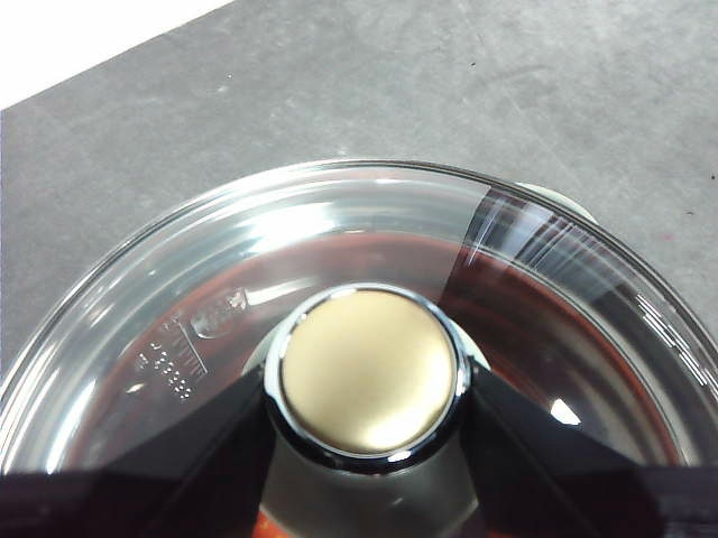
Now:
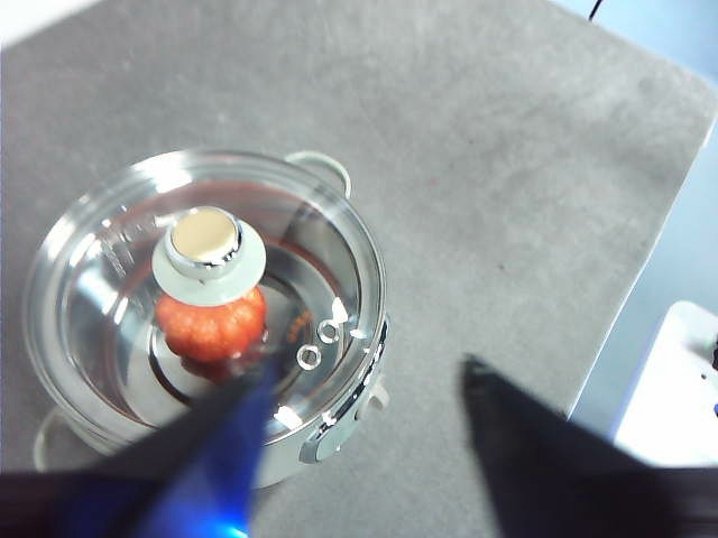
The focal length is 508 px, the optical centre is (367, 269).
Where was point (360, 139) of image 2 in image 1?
[540, 175]
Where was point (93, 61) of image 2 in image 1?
[183, 85]
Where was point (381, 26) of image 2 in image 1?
[549, 32]
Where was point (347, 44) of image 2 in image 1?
[505, 55]
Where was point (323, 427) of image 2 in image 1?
out of view
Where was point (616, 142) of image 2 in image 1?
out of view
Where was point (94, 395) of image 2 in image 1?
out of view
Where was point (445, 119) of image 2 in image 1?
[665, 145]
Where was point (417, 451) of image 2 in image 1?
out of view
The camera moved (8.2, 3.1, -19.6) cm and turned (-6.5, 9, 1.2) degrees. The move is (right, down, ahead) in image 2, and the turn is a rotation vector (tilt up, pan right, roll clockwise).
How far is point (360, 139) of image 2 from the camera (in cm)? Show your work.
In image 1: (540, 175)
Lens distortion: small
Corrected for the turn = (540, 175) rotated by (6.5, -9, -1.2) degrees = (456, 116)
Parallax in x = 456 - 360 = 96 px
Pixels from centre = 456 - 367 = 89 px
Depth = (focal length * move right - pixels from centre * move ahead) / parallax = (508 * 8.2 - 89 * (-19.6)) / 96 = (4165.6 - (-1744.4)) / 96 = 5910 / 96 = 61.6 cm
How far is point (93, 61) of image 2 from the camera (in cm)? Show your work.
In image 1: (183, 85)
Lens distortion: small
Corrected for the turn = (183, 85) rotated by (6.5, -9, -1.2) degrees = (69, 5)
Parallax in y = 5 - 61 = -56 px
Pixels from centre = 5 - 269 = -264 px
Depth = (focal length * move down - pixels from centre * move ahead) / parallax = (508 * 3.1 - (-264) * (-19.6)) / (-56) = (1574.8 - 5174.4) / (-56) = -3599.6 / (-56) = 64.3 cm
